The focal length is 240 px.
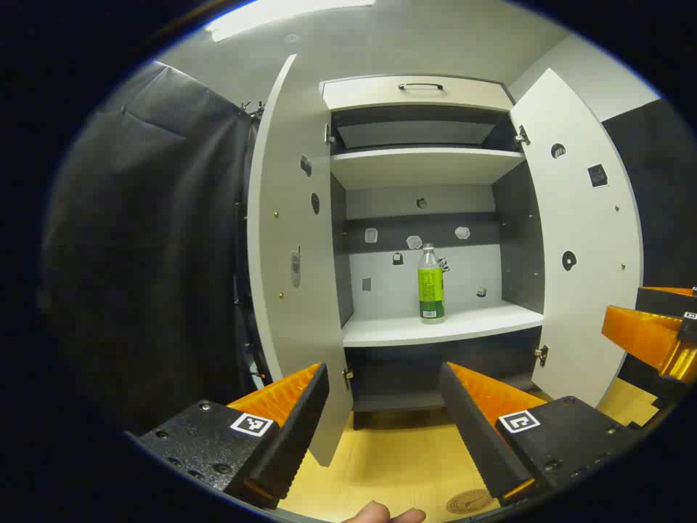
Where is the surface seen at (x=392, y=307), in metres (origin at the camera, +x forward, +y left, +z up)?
(0.699, -0.134, -0.163)

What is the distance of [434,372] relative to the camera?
21.80 inches

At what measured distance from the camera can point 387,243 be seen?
27.40 inches

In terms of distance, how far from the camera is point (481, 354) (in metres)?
0.58

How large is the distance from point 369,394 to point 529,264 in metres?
0.55

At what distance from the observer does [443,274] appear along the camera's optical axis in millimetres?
668

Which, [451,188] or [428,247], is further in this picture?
[451,188]

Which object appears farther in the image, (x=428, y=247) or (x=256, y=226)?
(x=428, y=247)

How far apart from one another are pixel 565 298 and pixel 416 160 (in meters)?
0.47

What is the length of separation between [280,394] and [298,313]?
0.550ft

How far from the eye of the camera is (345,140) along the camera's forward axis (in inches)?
25.21

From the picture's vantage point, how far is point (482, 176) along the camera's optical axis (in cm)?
56.0

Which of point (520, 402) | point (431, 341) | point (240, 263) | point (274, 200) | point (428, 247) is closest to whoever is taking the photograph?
point (520, 402)

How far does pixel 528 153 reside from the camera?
0.35m

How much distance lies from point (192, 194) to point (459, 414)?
79.4 cm

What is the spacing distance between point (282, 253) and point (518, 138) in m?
0.56

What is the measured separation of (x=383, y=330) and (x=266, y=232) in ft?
1.31

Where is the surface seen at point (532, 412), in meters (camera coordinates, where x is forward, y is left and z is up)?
(0.053, -0.073, -0.073)

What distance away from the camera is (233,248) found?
2.541ft

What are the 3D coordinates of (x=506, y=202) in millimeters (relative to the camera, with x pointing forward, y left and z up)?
(543, -453, 202)

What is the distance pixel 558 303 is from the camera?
0.31 m

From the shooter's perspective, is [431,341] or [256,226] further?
[431,341]

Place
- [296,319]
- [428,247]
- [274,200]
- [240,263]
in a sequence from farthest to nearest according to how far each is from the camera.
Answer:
[240,263], [428,247], [296,319], [274,200]
